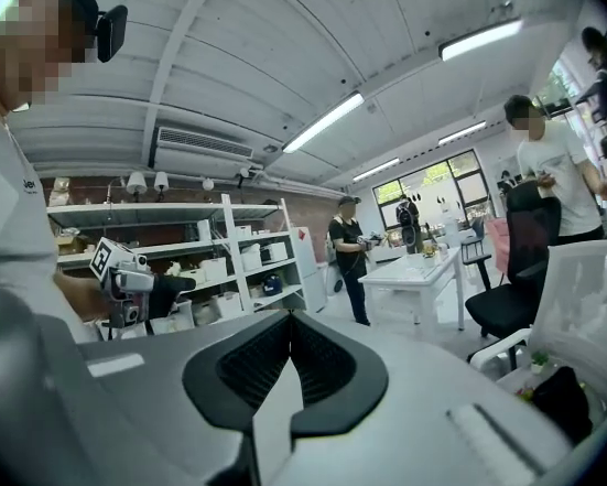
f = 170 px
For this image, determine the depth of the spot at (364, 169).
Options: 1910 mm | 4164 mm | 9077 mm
4164 mm
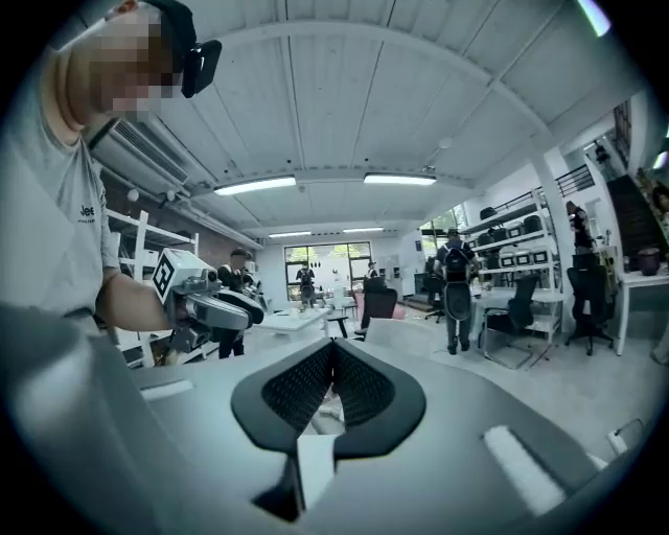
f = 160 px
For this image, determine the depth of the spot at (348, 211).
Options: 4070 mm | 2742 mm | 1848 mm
4070 mm
